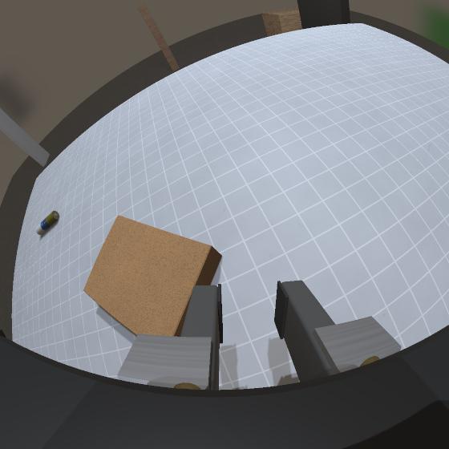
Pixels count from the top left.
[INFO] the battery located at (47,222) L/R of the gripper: left
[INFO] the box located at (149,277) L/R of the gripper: left
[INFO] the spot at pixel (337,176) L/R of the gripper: right
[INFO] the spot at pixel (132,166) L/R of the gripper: left
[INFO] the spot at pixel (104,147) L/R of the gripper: left
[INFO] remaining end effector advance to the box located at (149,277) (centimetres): 7.0
